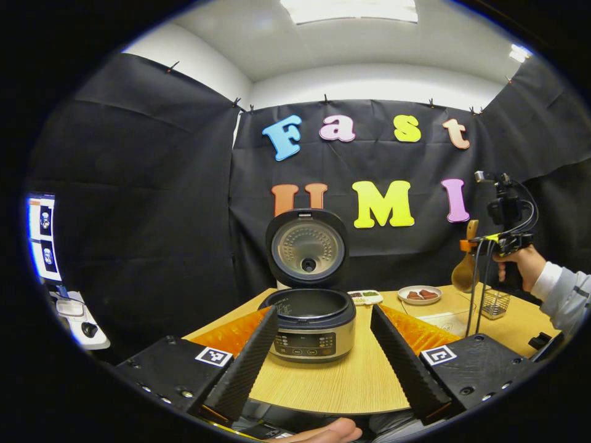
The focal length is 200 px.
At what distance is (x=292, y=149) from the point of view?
4.139 ft

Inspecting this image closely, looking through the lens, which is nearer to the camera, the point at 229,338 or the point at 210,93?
the point at 229,338

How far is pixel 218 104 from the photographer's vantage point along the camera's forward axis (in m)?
1.095

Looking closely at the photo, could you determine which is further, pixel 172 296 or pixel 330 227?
pixel 172 296

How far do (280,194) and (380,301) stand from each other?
894 millimetres

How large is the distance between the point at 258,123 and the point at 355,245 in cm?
123.1

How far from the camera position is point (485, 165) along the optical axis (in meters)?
0.857

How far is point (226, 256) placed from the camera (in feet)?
3.783

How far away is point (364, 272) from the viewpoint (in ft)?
3.331

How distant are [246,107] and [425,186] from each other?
1.565m

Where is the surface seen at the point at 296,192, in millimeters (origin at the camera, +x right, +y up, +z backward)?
(3, 206, -1215)

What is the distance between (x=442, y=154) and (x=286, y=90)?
1.789 meters

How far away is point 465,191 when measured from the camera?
0.923 metres

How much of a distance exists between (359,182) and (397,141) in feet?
1.467

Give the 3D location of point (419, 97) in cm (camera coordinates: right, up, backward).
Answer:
(98.5, 122.9, -110.1)

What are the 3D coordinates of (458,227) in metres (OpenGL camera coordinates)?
(1.005, -0.040, -0.919)

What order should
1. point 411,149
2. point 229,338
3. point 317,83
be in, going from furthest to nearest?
1. point 317,83
2. point 411,149
3. point 229,338

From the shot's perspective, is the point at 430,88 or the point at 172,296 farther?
the point at 430,88

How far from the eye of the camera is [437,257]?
92.7 cm

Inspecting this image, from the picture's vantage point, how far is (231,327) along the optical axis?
115mm

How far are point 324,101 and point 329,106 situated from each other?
69mm

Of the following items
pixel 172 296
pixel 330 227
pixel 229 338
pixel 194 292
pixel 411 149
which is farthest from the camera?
pixel 411 149

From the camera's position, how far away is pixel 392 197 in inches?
42.13
